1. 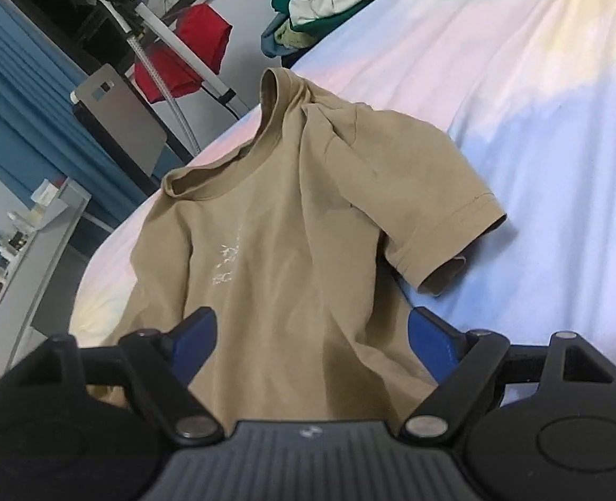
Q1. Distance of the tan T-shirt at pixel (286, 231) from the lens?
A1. Approximately 13.0 inches.

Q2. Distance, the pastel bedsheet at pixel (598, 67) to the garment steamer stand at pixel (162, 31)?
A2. Approximately 42.8 inches.

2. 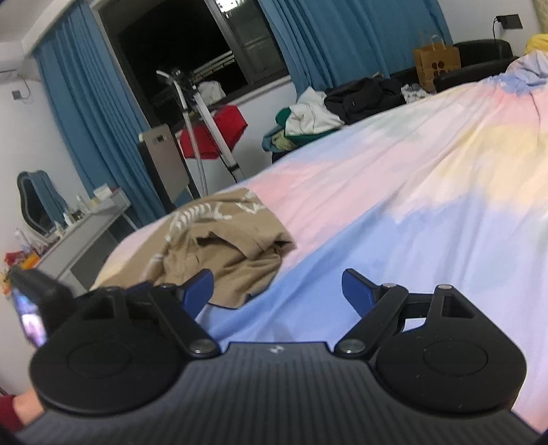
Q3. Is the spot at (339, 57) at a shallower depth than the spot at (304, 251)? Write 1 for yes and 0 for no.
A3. 0

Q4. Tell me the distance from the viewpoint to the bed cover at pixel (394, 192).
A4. Approximately 12.9 inches.

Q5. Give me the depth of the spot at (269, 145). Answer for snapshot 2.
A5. Approximately 58.3 inches.

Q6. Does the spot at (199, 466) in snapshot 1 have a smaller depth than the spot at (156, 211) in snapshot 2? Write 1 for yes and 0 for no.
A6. 1

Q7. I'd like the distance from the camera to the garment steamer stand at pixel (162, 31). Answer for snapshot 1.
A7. Approximately 37.2 inches.

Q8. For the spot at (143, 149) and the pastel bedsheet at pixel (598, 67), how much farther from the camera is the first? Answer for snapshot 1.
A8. Approximately 34.7 inches.

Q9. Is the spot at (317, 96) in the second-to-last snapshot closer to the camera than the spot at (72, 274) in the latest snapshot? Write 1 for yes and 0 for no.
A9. 1

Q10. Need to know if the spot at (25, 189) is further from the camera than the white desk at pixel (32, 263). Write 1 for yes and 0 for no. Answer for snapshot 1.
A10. 1

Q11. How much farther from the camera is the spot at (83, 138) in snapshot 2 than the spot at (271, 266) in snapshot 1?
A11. 48.9 inches.

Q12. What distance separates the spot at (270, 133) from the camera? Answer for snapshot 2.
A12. Approximately 58.2 inches.

